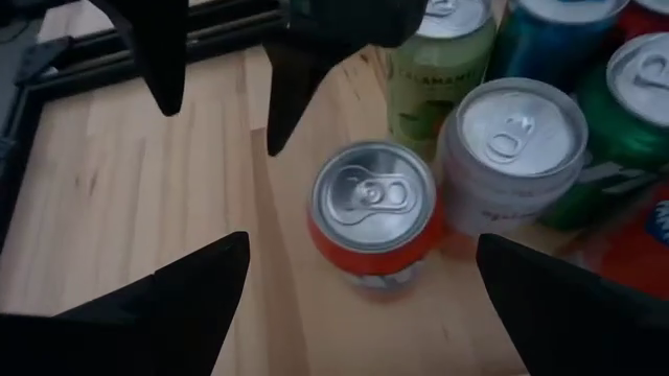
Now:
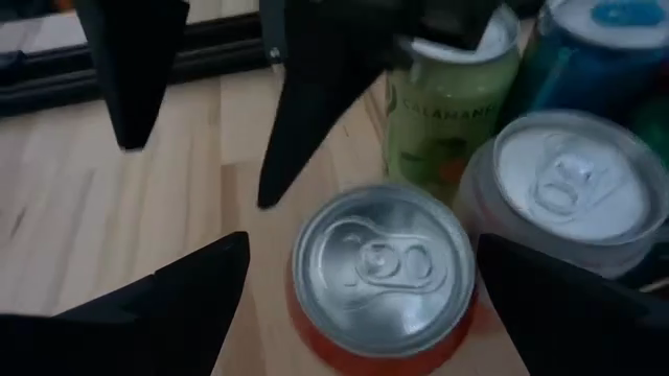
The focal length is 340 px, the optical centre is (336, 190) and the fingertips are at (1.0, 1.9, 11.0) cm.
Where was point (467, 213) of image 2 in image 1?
[442, 160]
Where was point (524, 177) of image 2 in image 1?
[482, 131]
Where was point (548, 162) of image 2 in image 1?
[500, 118]
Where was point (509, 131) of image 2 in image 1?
[473, 96]
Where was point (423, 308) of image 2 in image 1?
[402, 222]
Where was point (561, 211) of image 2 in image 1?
[507, 154]
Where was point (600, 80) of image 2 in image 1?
[557, 49]
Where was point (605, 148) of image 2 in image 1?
[546, 105]
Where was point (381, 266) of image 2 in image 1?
[372, 196]
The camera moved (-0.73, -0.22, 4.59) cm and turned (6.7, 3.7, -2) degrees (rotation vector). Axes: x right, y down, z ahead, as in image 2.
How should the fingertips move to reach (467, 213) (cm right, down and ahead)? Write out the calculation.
In image 1: (442, 160)
Lens distortion: small
Corrected for the turn = (442, 160) rotated by (-6.7, -3.7, 2) degrees = (418, 203)
Shift in x = 418 - 467 = -49 px
Pixels from centre = 418 - 336 = 82 px
Depth = (focal length * move right - pixels from centre * move ahead) / shift = (340 * (-0.73) - 82 * 4.59) / (-49) = (-248.2 - 376.38) / (-49) = -624.58 / (-49) = 12.7 cm
Right of the camera = (x - centre x) * depth / focal length = (467 - 336) * 12.7 / 340 = 4.9 cm
Down from the camera = (y - centre y) * depth / focal length = (213 - 190) * 12.7 / 340 = 0.9 cm
Offset = (right, down, depth) - fingertips = (4.9, 0.9, 12.7) - (1.0, 1.9, 11.0) = (3.9, -1.0, 1.7) cm
Between the fingers? no
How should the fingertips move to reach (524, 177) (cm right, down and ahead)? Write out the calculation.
In image 1: (482, 131)
Lens distortion: small
Corrected for the turn = (482, 131) rotated by (-6.7, -3.7, 2) degrees = (456, 177)
Shift in x = 456 - 524 = -68 px
Pixels from centre = 456 - 336 = 120 px
Depth = (focal length * move right - pixels from centre * move ahead) / shift = (340 * (-0.73) - 120 * 4.59) / (-68) = (-248.2 - 550.8) / (-68) = -799 / (-68) = 11.8 cm
Right of the camera = (x - centre x) * depth / focal length = (524 - 336) * 11.8 / 340 = 6.5 cm
Down from the camera = (y - centre y) * depth / focal length = (177 - 190) * 11.8 / 340 = -0.5 cm
Offset = (right, down, depth) - fingertips = (6.5, -0.5, 11.8) - (1.0, 1.9, 11.0) = (5.5, -2.4, 0.8) cm
Between the fingers? no
